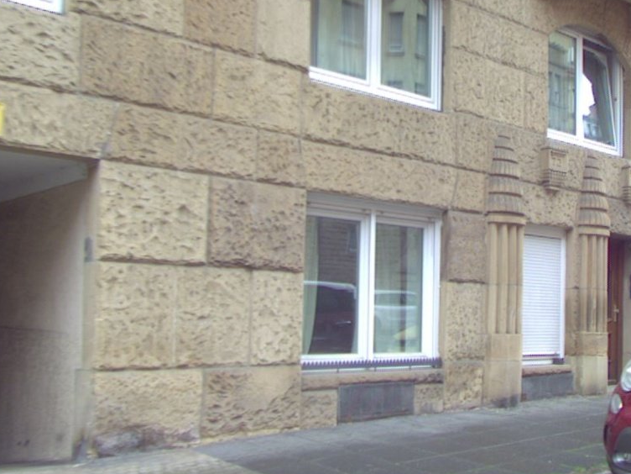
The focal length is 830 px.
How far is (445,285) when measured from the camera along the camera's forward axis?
363 inches

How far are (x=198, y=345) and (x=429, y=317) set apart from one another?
3.10 metres

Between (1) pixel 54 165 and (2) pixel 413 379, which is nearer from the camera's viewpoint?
(1) pixel 54 165

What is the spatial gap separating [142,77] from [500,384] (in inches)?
205

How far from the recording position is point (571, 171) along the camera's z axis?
1071cm

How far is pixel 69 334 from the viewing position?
698 centimetres

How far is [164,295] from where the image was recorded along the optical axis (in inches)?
274

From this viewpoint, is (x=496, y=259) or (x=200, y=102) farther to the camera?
(x=496, y=259)

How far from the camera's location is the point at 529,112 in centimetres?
1021

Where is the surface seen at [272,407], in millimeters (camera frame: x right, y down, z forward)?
(-392, 1507, 7609)

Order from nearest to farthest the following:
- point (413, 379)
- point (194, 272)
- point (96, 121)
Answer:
point (96, 121), point (194, 272), point (413, 379)

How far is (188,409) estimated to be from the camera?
7.04 meters

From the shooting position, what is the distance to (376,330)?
860 centimetres

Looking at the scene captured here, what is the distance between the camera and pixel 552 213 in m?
10.4

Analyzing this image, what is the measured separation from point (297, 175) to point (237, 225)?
0.82 metres

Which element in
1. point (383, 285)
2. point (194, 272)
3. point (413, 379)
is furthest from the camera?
point (383, 285)

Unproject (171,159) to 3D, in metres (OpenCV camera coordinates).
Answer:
(-1.20, -0.62, 7.04)

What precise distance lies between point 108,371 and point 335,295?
5736mm

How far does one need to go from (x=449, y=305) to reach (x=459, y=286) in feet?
0.79

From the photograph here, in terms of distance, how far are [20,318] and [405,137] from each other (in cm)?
421

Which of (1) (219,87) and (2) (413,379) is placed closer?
(1) (219,87)

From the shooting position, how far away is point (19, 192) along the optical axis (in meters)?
8.10

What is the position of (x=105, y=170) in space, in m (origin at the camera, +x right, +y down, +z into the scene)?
(-1.66, -0.50, 6.68)
